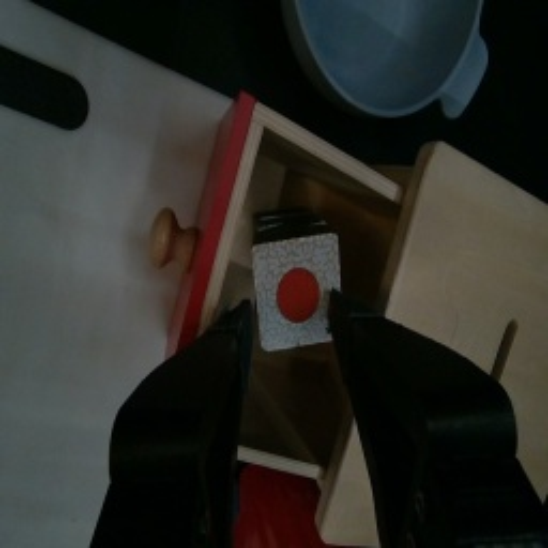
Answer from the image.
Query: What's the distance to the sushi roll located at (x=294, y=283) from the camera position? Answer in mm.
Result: Approximately 144 millimeters.
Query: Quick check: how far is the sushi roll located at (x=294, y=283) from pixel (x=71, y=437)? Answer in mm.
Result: Approximately 186 millimeters.
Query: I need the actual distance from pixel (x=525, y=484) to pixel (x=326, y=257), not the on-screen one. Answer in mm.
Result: Approximately 89 millimeters.
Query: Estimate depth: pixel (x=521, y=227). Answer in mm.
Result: Approximately 167 millimeters.
